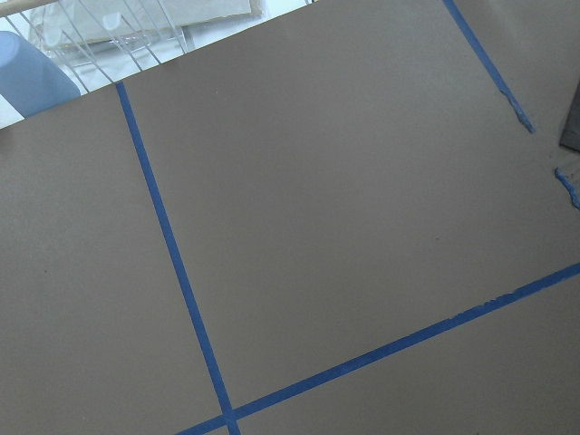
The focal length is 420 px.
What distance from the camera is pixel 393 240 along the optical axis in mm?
437

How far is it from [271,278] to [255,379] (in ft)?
0.326

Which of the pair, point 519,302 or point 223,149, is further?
point 223,149

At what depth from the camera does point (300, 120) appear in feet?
1.570

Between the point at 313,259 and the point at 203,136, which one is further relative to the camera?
the point at 203,136

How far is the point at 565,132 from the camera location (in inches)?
17.78

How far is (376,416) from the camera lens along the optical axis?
1.304 feet

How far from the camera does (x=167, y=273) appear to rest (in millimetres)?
446

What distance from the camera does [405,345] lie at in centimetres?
41.1

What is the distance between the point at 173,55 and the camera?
592mm

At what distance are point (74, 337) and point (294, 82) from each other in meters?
0.367

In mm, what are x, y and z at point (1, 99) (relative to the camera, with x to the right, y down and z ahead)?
(-381, -159, 552)

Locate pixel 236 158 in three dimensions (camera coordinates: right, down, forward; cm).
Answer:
(-6.0, -6.9, 47.3)

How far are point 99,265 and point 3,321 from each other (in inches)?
4.59

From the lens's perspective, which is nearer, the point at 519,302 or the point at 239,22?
the point at 519,302

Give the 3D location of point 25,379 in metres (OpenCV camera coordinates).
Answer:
(-0.271, 0.163, 0.430)

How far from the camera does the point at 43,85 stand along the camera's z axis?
0.502 metres

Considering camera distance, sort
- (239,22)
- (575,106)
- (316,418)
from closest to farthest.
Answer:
1. (316,418)
2. (575,106)
3. (239,22)

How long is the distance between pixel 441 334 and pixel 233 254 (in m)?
0.224

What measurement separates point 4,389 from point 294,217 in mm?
347

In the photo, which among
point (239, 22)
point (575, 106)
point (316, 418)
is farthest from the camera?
point (239, 22)

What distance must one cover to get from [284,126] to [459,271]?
24.4 centimetres

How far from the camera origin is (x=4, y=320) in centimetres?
44.7
